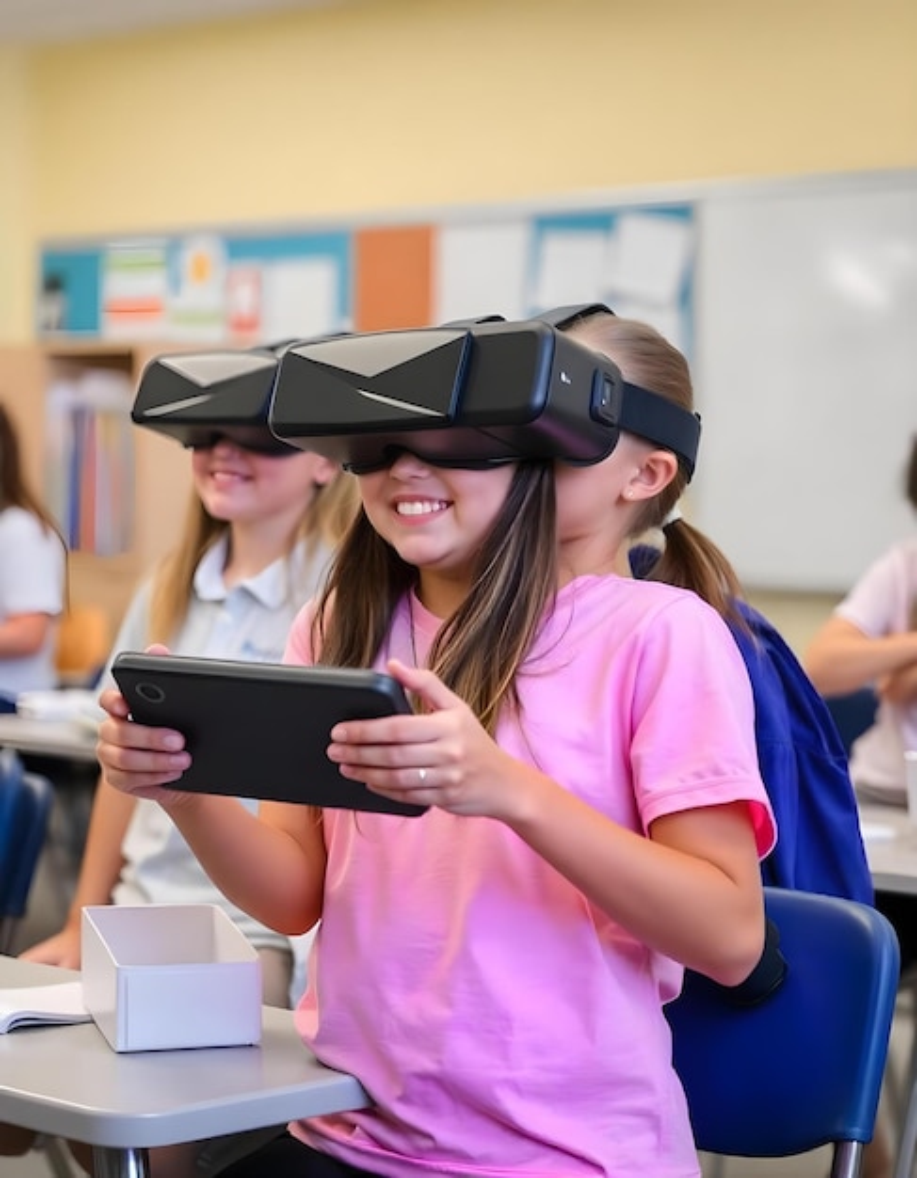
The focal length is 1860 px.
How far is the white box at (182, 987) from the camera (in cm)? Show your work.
Endpoints: (81, 979), (261, 979)
Physical size ~ 13.4 cm
Size in the image = 261 - 81 = 180 px
Distance = focal length * physical size / size in the image = 1860 * 13.4 / 180 = 138.5 cm
